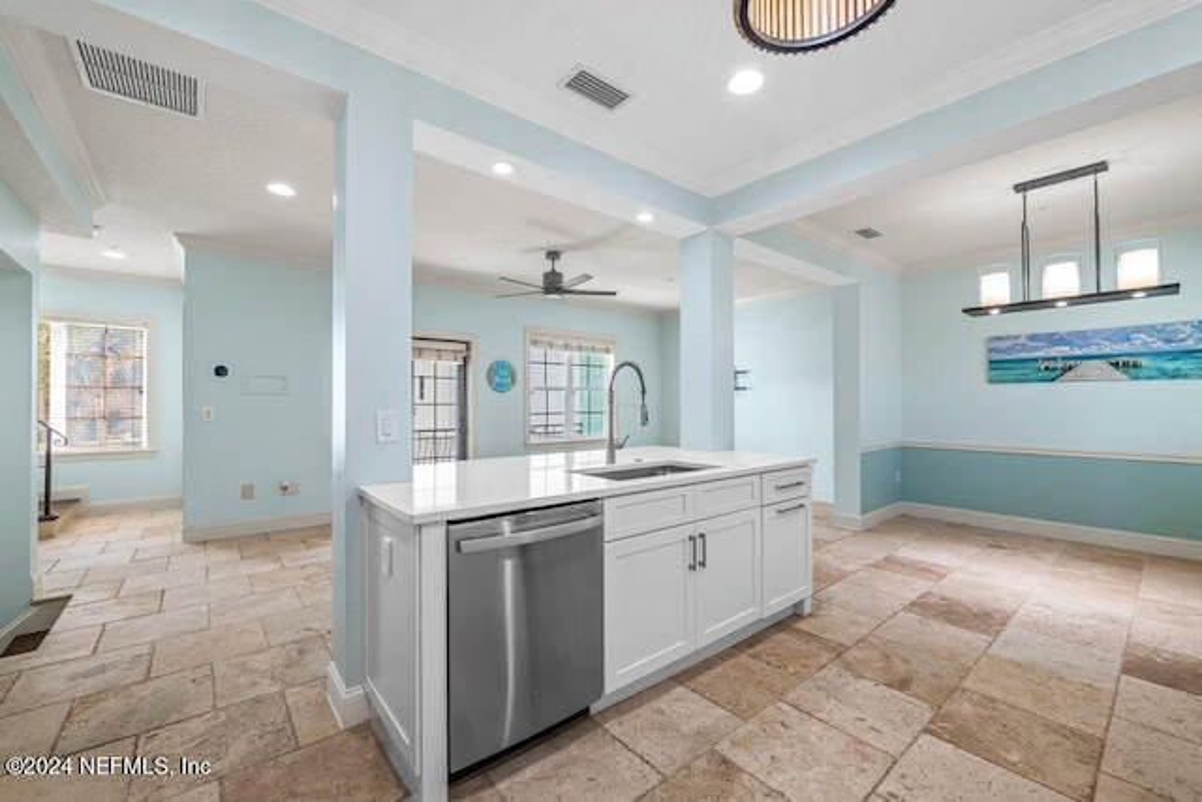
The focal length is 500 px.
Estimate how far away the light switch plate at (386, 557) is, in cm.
175.1
